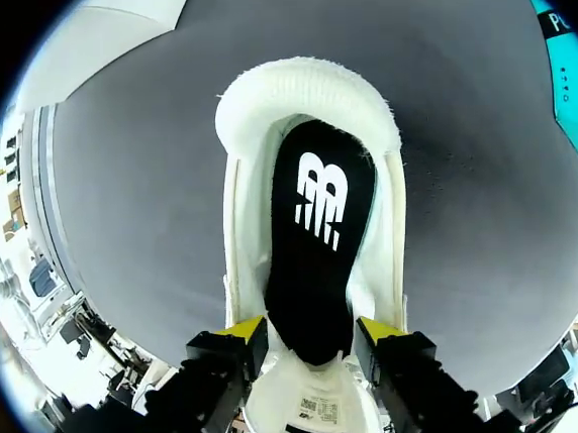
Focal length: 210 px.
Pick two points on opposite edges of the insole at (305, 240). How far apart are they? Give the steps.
Actual size ≈ 5.5 cm
Opposite edges: (272, 236), (358, 248)
Size in pixels = √((358 − 272)² + (248 − 236)²) = 87 px
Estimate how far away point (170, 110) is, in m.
0.134
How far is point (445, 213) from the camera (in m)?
0.152
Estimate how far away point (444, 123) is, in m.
0.119
